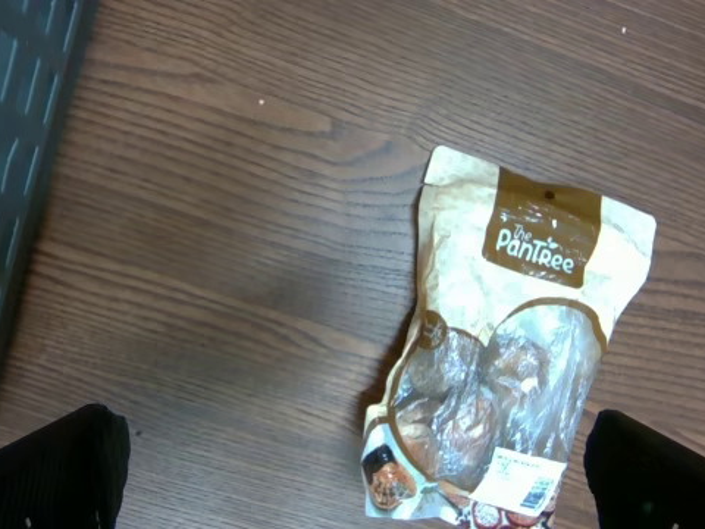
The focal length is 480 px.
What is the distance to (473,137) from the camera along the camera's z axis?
30.4 cm

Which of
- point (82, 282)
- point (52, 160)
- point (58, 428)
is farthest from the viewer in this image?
point (82, 282)

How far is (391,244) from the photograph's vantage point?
30.2cm

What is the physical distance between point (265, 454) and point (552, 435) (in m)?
0.18

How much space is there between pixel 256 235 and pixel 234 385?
94 mm

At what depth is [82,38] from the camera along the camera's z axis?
0.844 ft

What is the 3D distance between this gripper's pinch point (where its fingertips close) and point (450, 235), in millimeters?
204

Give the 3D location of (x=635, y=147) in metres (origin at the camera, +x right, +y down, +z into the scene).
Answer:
(0.187, -0.078, 0.317)

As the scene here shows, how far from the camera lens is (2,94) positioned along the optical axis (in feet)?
0.63

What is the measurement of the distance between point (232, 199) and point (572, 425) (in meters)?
0.25

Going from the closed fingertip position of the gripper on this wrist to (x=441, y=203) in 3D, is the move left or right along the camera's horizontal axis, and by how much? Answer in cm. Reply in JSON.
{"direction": "right", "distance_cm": 5.6}

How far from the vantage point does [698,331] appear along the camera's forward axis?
1.081ft

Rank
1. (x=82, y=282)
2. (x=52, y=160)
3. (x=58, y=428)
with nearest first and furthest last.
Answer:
(x=58, y=428) < (x=52, y=160) < (x=82, y=282)

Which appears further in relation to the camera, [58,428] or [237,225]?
[237,225]

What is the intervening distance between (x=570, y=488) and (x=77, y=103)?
0.40 metres

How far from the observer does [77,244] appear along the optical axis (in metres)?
0.28

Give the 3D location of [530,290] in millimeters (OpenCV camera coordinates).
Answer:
(108, 15, 289)

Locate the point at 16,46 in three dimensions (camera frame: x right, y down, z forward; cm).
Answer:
(-13.9, -9.0, 19.4)

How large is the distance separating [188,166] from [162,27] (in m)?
0.08

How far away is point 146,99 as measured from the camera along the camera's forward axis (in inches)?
11.03

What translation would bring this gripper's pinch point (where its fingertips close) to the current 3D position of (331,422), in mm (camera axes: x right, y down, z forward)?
(-11, 67, 208)

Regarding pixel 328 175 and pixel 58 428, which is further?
pixel 328 175

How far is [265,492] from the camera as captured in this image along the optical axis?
30.1 centimetres

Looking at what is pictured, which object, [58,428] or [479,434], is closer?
[58,428]

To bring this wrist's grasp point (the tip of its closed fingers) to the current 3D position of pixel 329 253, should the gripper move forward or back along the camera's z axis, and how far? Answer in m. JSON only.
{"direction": "forward", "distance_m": 0.202}

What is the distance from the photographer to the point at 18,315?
278mm

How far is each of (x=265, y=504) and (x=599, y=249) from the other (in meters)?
0.27
